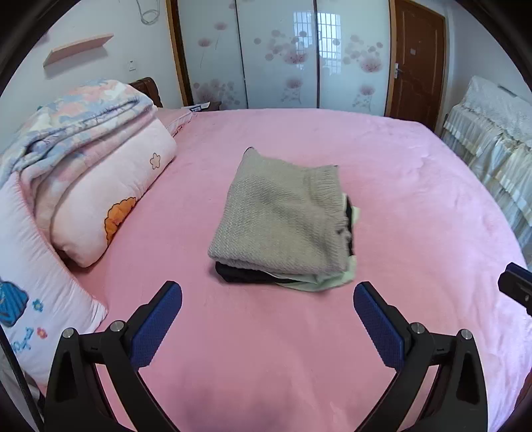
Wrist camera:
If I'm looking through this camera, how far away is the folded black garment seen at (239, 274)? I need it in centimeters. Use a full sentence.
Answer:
Along the camera's viewing axis, the folded black garment seen at (239, 274) is 37.6 centimeters out.
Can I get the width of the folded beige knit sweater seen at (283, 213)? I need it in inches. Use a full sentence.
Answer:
The span of the folded beige knit sweater seen at (283, 213) from edge to edge is 9.4 inches.
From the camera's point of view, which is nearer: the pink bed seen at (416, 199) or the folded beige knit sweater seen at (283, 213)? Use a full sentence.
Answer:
Weighing the pink bed seen at (416, 199) against the folded beige knit sweater seen at (283, 213) for camera distance, the nearer is the folded beige knit sweater.
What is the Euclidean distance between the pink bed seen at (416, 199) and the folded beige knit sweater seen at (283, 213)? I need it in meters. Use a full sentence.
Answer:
Measured point to point, the pink bed seen at (416, 199) and the folded beige knit sweater seen at (283, 213) are 0.458 meters apart.
